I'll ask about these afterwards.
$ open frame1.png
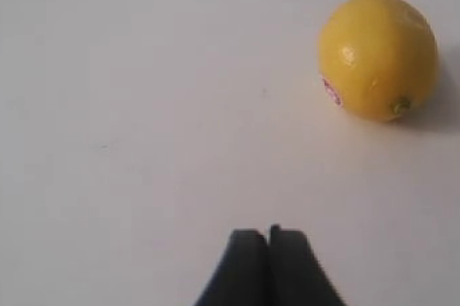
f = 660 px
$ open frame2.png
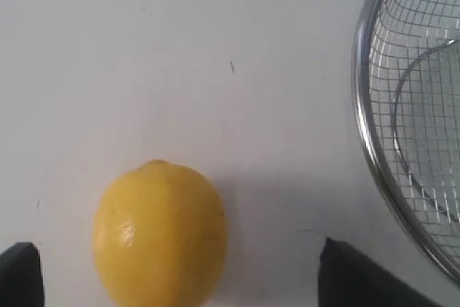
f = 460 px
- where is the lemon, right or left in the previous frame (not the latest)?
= right
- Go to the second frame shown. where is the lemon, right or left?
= left
